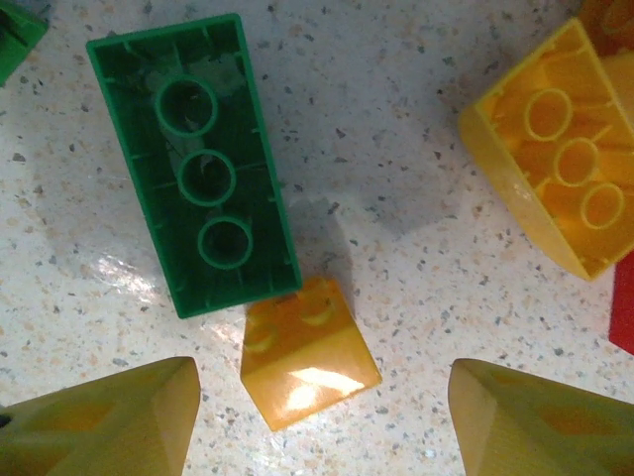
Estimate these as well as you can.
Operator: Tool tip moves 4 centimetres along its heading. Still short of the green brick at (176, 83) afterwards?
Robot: no
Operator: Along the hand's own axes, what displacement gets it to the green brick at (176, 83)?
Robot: 3.2 centimetres to the left, then 6.5 centimetres up, then 2.2 centimetres forward
